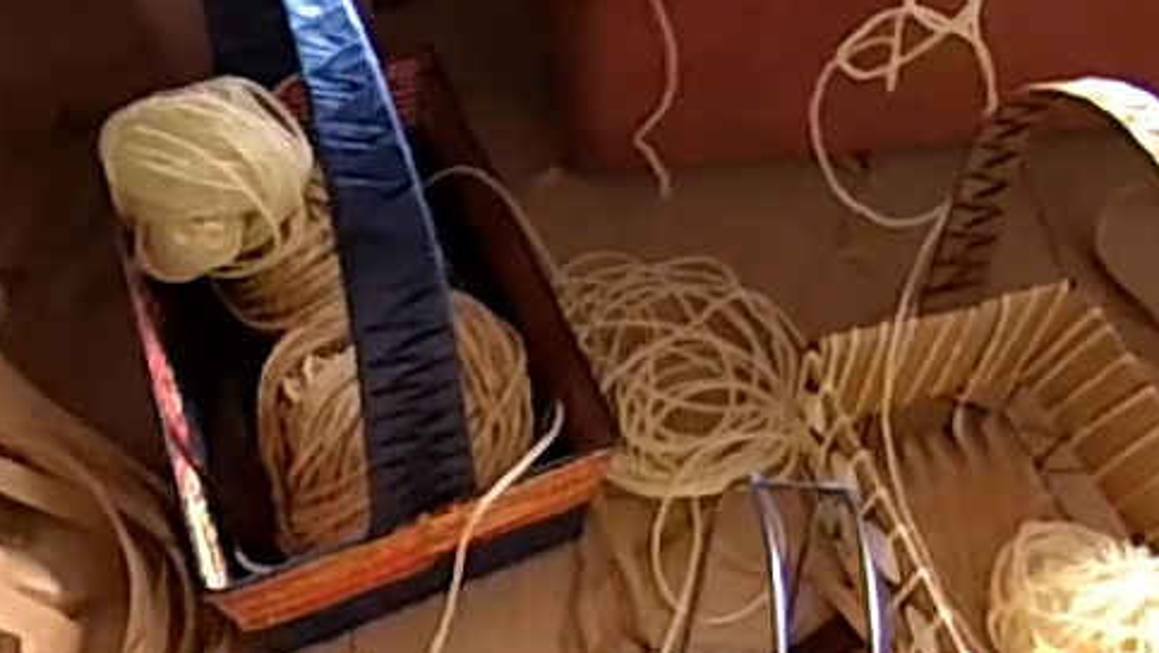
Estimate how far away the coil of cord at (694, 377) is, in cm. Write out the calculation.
Edge pixels: (581, 348), (805, 348)
Actual size ≈ 18.1 cm
Size in pixels = 805 - 581 = 224 px
Focal length ≈ 1400 px
Distance from the camera = focal length · actual size / size in pixels = 1400 · 18.1 / 224 = 113.1 cm
